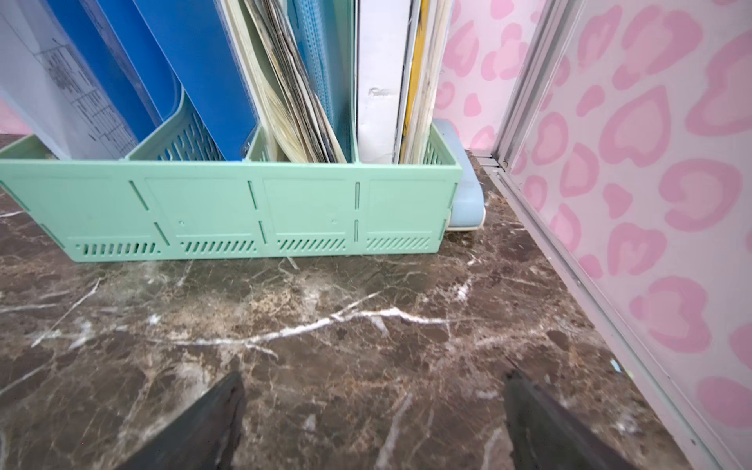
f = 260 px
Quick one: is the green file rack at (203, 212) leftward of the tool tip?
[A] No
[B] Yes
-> [B]
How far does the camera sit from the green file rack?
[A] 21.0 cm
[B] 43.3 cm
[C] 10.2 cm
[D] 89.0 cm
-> [A]
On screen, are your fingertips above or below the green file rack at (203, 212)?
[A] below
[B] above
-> [A]
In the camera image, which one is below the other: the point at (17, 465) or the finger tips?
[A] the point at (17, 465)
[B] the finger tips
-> [A]
